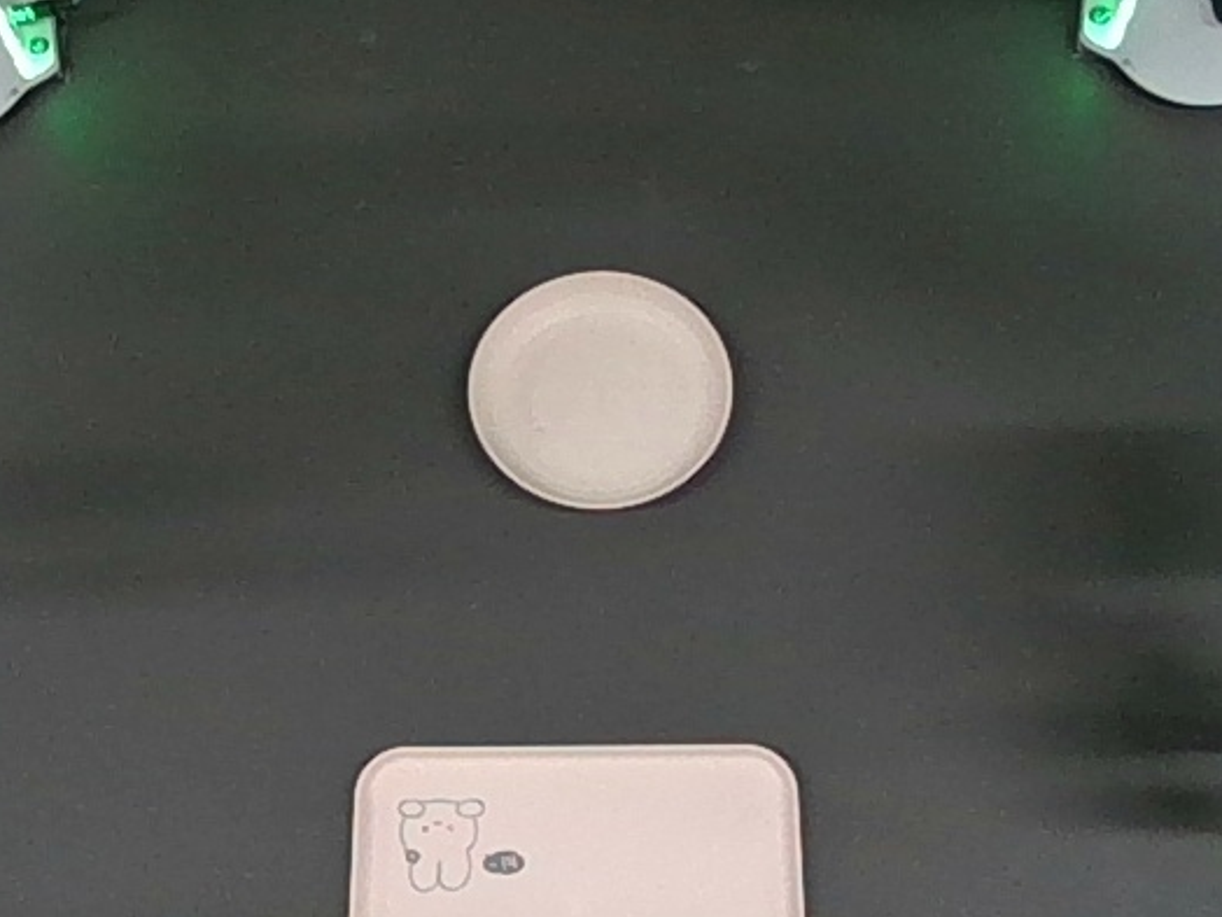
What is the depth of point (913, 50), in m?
1.257
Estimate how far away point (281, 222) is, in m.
1.228
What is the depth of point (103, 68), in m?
1.286
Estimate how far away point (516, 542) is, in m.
1.122
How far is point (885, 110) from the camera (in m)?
1.237
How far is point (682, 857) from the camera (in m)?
1.035
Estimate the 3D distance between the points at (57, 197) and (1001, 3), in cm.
79.7
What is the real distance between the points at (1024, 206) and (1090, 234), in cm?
5.4
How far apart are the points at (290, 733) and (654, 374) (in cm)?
38.2
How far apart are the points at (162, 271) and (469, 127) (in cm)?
27.5
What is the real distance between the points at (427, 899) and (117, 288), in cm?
54.7
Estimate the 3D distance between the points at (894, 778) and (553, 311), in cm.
43.4
